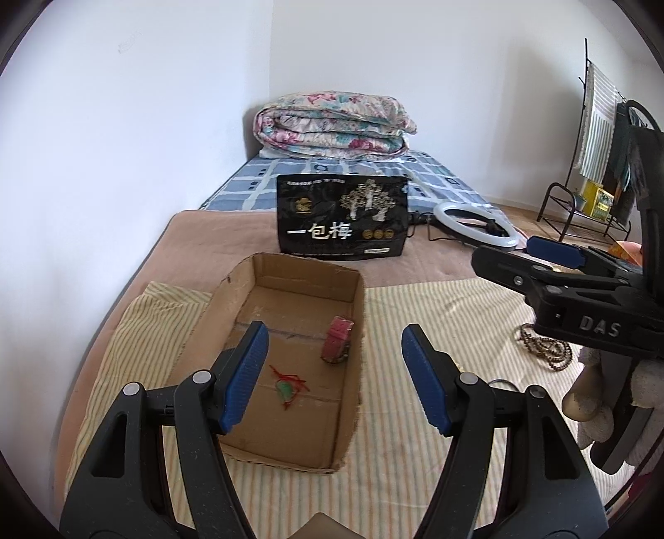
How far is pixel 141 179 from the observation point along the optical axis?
39.5 centimetres

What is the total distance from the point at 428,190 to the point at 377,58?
1.035m

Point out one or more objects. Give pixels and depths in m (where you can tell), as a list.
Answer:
- red-corded green pendant [286,384]: 0.262 m
- open cardboard box [355,344]
- dark bead string [546,346]

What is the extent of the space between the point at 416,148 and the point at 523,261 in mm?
1691

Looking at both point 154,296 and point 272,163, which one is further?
point 272,163

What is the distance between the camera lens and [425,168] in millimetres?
1151

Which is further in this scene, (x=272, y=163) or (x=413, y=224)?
(x=272, y=163)

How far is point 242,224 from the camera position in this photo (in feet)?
1.799

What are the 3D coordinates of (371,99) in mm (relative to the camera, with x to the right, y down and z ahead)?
(172, -726, 973)

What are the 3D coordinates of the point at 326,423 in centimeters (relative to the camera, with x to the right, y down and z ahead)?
(-0.7, 16.8, 22.7)

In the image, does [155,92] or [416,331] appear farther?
[155,92]

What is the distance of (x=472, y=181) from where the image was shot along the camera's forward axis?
167.3cm

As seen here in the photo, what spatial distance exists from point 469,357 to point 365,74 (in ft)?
5.234

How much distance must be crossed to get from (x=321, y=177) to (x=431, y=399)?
0.395 metres

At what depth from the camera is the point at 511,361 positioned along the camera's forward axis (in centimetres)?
28.8

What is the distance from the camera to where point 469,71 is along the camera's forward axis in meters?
1.176

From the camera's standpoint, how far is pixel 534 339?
0.310 m

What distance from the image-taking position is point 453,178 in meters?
1.079
